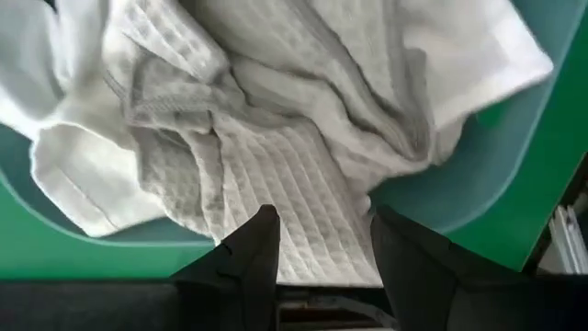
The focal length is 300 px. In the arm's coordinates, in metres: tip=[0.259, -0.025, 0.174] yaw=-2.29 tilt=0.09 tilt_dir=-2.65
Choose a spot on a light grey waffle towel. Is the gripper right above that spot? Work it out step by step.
Light grey waffle towel: pixel (275, 175)
Going straight down, the gripper lands at: (310, 175)
Error right in the image ≈ -0.018 m
Error up in the image ≈ -0.001 m
Image right, in the arm's axes = (cos(yaw), sin(yaw)) = (cos(-2.29), sin(-2.29)) = (-0.659, -0.752)
Image up, in the arm's axes = (-sin(yaw), cos(yaw)) = (0.752, -0.659)
Move = error right × image right + error up × image up = -0.018 × (-0.659, -0.752) + (-0.001) × (0.752, -0.659) = (0.011, 0.014) m
New position = tip + move = (0.259, -0.025) + (0.011, 0.014) = (0.270, -0.011) m
Distance to move = √(0.011² + 0.014²) = 0.018 m
Lined up (within 0.02 m)? 0.018 < 0.02, so yes
